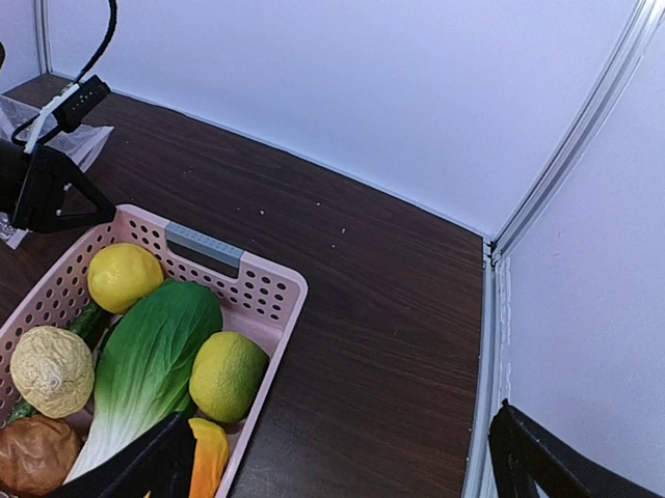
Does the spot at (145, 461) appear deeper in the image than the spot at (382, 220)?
No
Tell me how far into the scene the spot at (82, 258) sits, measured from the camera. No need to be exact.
About 262 millimetres from the camera.
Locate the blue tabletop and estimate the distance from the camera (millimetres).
I can't tell, because I don't see any blue tabletop.
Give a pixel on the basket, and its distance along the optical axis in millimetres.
(282, 301), 313 millimetres
